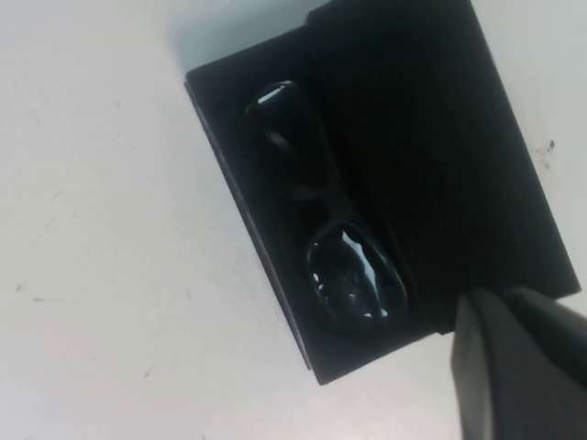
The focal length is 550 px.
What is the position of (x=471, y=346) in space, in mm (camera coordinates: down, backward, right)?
(22, -109, 35)

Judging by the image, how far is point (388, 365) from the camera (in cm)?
30.0

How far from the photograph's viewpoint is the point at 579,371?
0.289 feet

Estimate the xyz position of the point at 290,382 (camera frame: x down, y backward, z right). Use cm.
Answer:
(8.0, -29.6, -0.1)

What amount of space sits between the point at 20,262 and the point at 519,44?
0.29 meters

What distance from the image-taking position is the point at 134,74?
291 millimetres

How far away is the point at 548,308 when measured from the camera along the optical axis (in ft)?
0.35

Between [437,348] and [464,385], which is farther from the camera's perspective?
[437,348]

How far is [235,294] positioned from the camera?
0.969ft

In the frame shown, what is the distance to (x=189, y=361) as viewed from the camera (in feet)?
0.96

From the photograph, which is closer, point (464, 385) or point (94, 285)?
point (464, 385)

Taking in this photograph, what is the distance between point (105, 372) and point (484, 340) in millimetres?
237

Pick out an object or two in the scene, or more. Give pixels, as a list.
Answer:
- glasses case (477, 165)

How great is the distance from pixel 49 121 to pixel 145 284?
9.7 centimetres

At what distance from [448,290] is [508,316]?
0.580 ft

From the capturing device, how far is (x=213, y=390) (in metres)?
0.29

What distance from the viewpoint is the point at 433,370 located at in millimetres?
301
